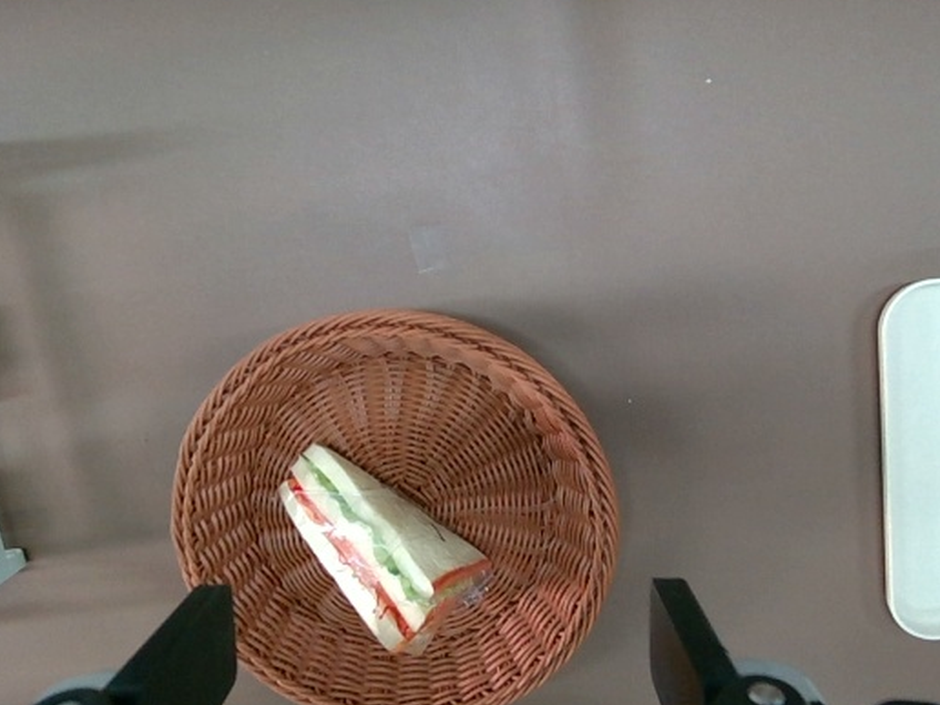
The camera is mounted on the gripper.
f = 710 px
**What's the z-distance of the round reddish-brown wicker basket from the camera?**
Somewhere near 19.5 in.

**Width across the sandwich, please.**
Around 2.7 in, I'd say.

**Depth of the sandwich from the viewer?**
That's 16.7 in.

